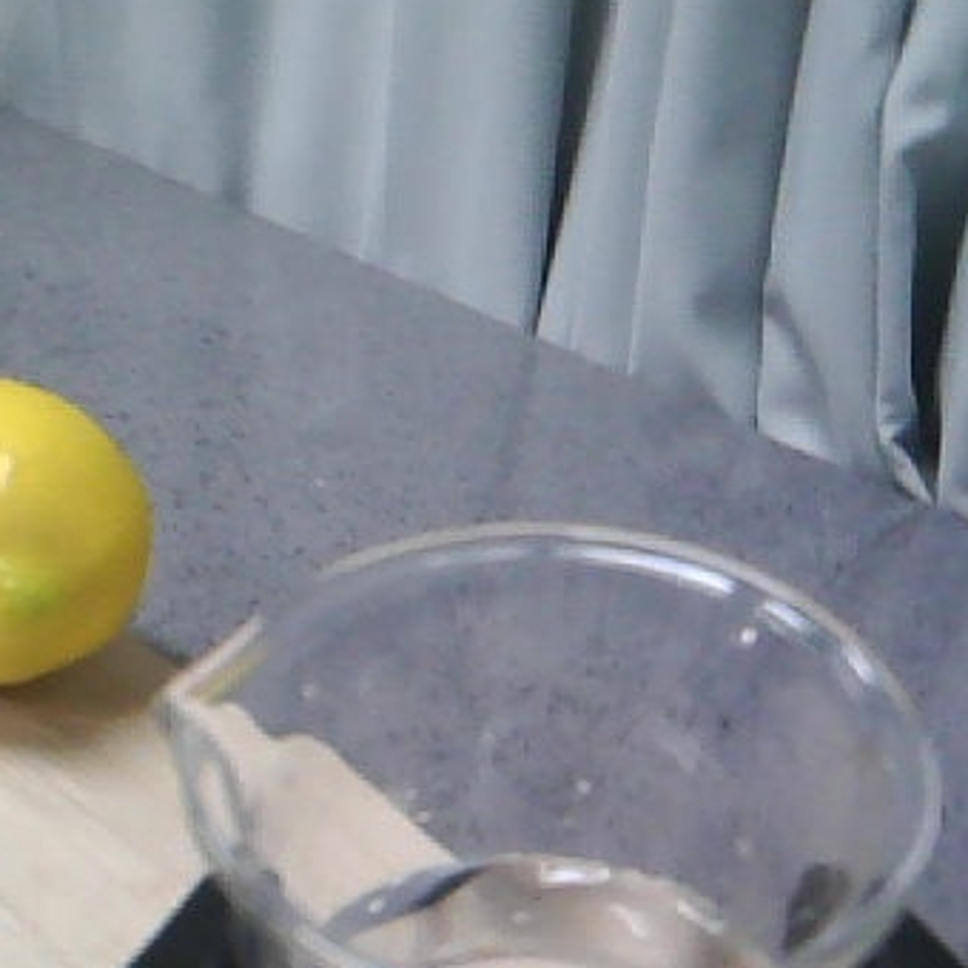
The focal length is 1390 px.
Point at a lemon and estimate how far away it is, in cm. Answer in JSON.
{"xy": [12, 565], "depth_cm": 28.1}
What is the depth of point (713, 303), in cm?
59.2
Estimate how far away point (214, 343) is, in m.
0.569
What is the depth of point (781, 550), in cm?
50.5
